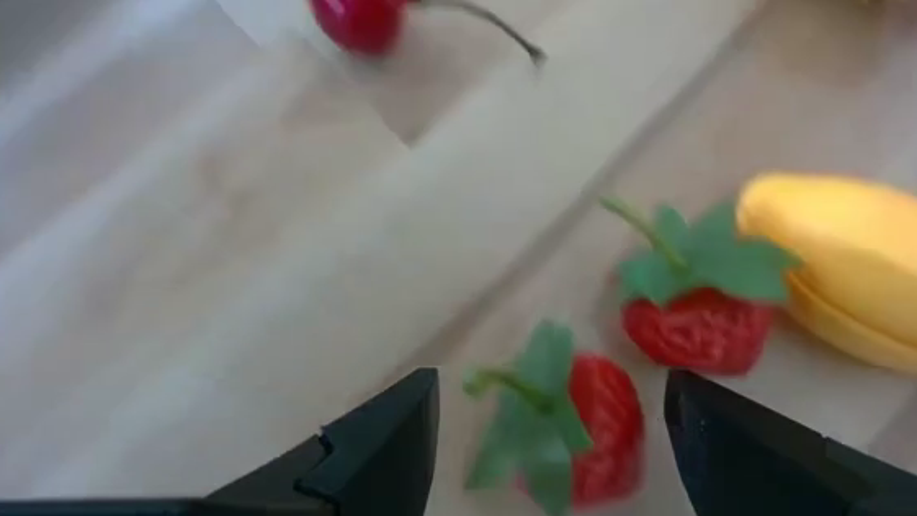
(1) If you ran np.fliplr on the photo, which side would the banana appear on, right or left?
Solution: left
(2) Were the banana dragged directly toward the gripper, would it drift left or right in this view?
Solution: left
